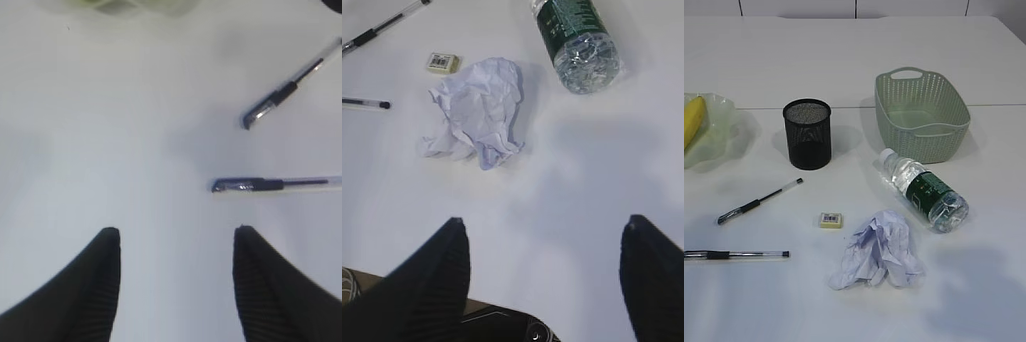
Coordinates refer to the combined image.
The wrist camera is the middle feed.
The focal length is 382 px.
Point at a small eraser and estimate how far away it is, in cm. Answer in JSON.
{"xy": [442, 62], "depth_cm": 43.9}
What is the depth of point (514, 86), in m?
0.374
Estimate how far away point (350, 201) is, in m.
0.428
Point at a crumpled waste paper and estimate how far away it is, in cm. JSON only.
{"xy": [479, 111], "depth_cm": 35.3}
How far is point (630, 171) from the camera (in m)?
0.345
